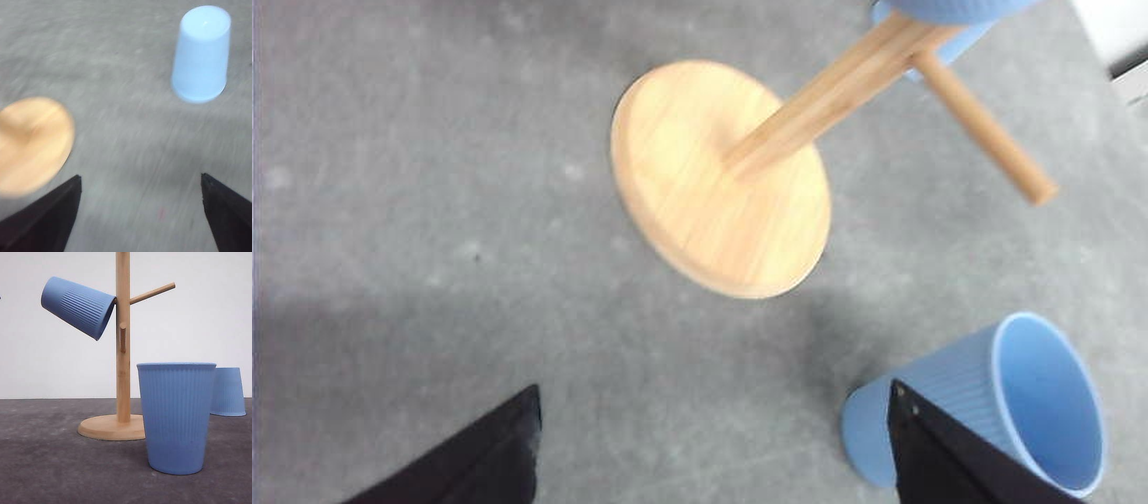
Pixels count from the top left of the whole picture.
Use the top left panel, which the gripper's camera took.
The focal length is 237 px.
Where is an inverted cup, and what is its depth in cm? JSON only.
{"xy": [201, 53], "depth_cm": 28.5}
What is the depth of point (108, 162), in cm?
33.4
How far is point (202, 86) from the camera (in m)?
0.331
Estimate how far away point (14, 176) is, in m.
0.331
